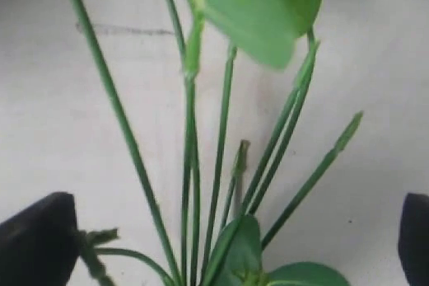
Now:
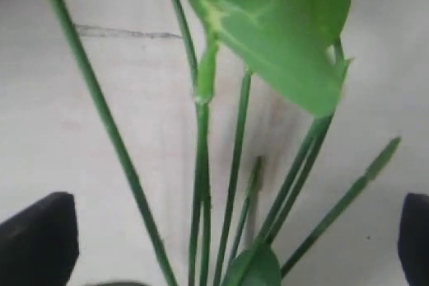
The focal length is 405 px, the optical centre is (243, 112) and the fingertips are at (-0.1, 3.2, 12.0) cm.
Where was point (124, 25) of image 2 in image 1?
[125, 23]
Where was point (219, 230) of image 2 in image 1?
[207, 209]
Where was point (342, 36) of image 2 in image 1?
[316, 25]
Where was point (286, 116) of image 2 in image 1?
[267, 106]
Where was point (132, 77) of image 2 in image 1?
[132, 70]
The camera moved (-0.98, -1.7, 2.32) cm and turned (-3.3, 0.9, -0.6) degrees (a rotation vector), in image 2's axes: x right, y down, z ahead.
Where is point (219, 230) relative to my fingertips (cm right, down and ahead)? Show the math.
In image 1: (207, 209)
Lens distortion: small
With the camera's turn undone = (207, 209) rotated by (3.3, -0.9, 0.6) degrees = (200, 184)
Shift in y = 184 − 230 = -46 px
Pixels from centre = 184 − 112 = 72 px
Depth = (focal length × move down − pixels from centre × move ahead) ÷ shift = (405 × (-1.7) − 72 × 2.32) ÷ (-46) = (-688.5 − 167.04) ÷ (-46) = -855.54 ÷ (-46) = 18.6 cm
Right of the camera = (x − centre x) × depth ÷ focal length = (219 − 243) × 18.6 ÷ 405 = -1.1 cm
Down from the camera = (y − centre y) × depth ÷ focal length = (230 − 112) × 18.6 ÷ 405 = 5.4 cm
From the fingertips = (right, down, depth) − fingertips = (-1.1, 5.4, 18.6) − (-0.1, 3.2, 12.0) = (-1.0, 2.2, 6.6) cm
Between the fingers? no
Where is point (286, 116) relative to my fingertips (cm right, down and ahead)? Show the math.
In image 1: (267, 106)
Lens distortion: small
With the camera's turn undone = (267, 106) rotated by (3.3, -0.9, 0.6) degrees = (261, 83)
Shift in y = 83 − 116 = -33 px
Pixels from centre = 83 − 112 = -29 px
Depth = (focal length × move down − pixels from centre × move ahead) ÷ shift = (405 × (-1.7) − (-29) × 2.32) ÷ (-33) = (-688.5 − (-67.28)) ÷ (-33) = -621.22 ÷ (-33) = 18.8 cm
Right of the camera = (x − centre x) × depth ÷ focal length = (286 − 243) × 18.8 ÷ 405 = 2.0 cm
Down from the camera = (y − centre y) × depth ÷ focal length = (116 − 112) × 18.8 ÷ 405 = 0.2 cm
From the fingertips = (right, down, depth) − fingertips = (2.0, 0.2, 18.8) − (-0.1, 3.2, 12.0) = (2.1, -3.0, 6.8) cm
Between the fingers? no
